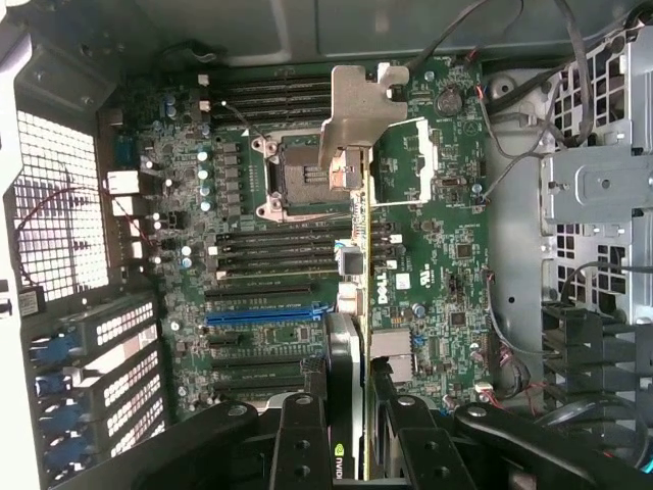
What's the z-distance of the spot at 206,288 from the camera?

13.6 in

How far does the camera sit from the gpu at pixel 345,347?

5.6 in

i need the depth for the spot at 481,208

13.4 in

